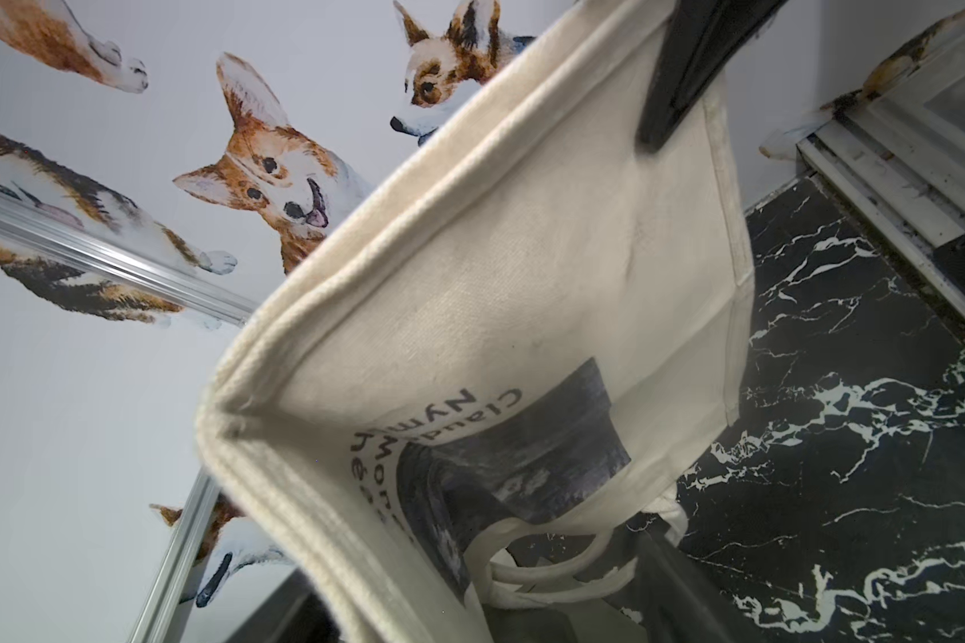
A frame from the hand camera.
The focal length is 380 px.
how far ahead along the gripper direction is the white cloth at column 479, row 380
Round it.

approximately 5 centimeters

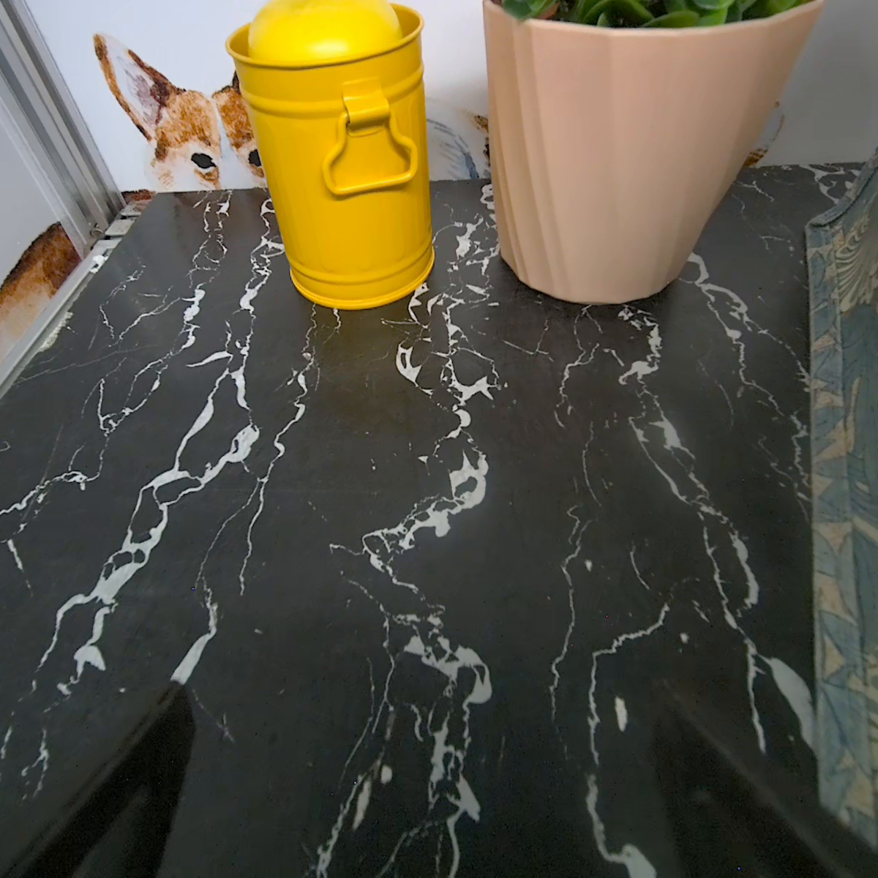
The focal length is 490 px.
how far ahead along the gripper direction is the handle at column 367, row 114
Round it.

approximately 18 centimeters

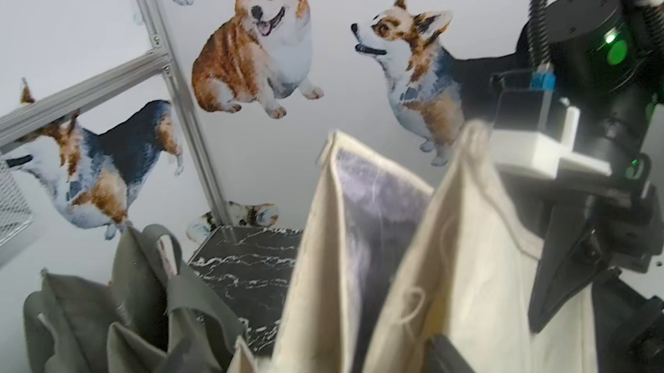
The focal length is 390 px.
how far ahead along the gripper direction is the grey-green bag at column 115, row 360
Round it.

approximately 15 centimeters

